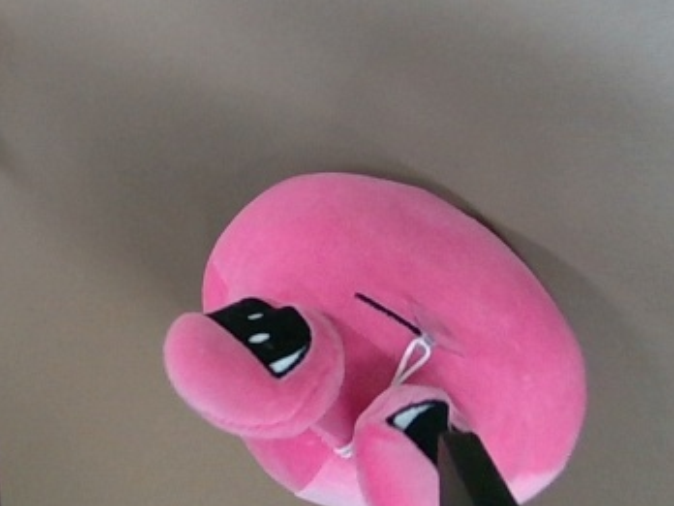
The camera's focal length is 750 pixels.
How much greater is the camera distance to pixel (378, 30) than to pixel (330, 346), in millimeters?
129
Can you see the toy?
Yes.
